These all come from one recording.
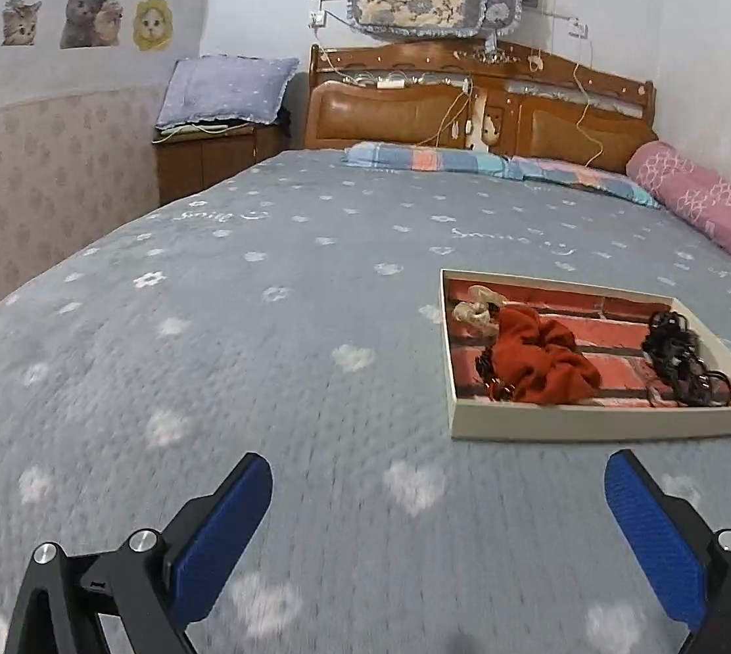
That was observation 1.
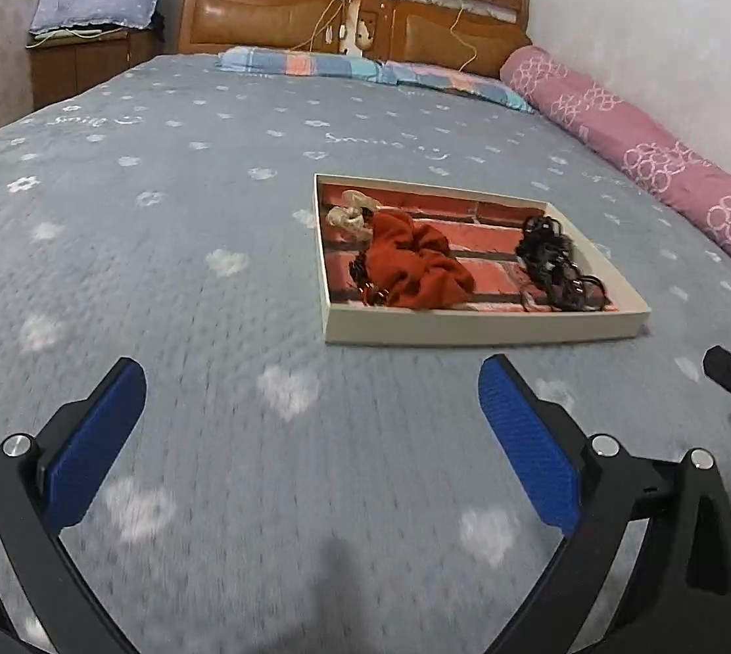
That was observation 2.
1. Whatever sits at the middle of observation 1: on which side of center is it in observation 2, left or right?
left
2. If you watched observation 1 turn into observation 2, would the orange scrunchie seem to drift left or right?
left
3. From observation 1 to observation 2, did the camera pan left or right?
right
